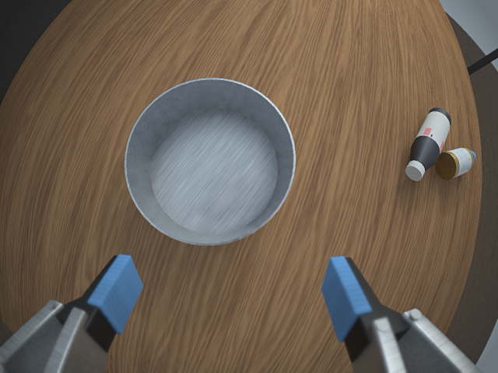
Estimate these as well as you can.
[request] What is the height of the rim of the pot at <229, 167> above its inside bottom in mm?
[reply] 66
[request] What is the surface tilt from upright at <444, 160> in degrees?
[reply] 0
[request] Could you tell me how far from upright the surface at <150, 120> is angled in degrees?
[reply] 0
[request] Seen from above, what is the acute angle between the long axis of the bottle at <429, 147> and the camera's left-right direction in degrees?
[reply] 44
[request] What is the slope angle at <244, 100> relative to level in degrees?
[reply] 89
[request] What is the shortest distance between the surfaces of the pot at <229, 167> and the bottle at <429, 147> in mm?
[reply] 199
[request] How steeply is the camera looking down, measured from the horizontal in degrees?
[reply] 82
